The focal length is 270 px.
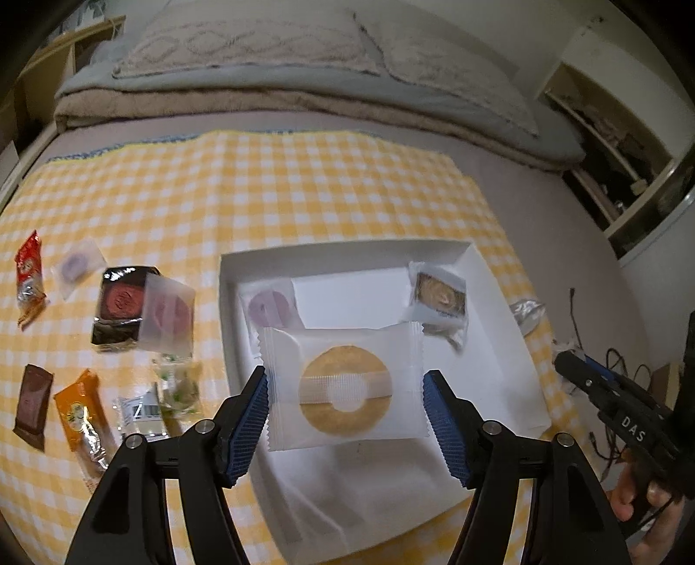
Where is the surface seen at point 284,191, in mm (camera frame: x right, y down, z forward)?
(-82, -143, 331)

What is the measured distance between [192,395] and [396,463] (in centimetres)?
18.9

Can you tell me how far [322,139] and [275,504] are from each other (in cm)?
50.2

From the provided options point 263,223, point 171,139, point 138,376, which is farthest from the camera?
point 171,139

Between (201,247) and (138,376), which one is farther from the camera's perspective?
(201,247)

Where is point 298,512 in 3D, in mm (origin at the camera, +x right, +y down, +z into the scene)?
(-40, 175, 168)

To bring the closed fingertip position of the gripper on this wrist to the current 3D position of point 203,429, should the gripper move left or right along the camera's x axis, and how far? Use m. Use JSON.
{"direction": "left", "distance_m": 0.045}

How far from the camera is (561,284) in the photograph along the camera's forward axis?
46.6 cm

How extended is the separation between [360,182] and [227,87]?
16.19 inches

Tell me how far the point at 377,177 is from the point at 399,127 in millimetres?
328

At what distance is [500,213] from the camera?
1.653 ft

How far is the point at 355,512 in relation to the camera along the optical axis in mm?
180

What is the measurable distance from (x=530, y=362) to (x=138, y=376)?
1.334 feet

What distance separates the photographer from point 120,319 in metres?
0.178

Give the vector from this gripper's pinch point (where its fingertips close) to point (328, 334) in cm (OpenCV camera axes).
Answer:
(-0.9, -1.7, 0.1)

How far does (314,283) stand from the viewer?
0.275m

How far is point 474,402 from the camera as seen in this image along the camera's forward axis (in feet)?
0.863

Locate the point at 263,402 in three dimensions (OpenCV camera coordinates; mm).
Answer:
(-34, 42, 100)

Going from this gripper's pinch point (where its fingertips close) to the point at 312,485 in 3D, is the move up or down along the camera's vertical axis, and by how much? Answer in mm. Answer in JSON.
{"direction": "down", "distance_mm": 119}

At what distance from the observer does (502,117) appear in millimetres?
629

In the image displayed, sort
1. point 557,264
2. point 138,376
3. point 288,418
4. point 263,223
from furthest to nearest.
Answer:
point 557,264
point 263,223
point 138,376
point 288,418

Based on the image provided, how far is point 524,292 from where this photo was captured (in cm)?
37.8

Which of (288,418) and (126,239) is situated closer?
(288,418)

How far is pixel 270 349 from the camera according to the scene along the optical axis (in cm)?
13.0

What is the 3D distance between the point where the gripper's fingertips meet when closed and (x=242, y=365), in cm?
12.8

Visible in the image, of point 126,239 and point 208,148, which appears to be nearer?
point 126,239

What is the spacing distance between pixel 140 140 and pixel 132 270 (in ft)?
1.197
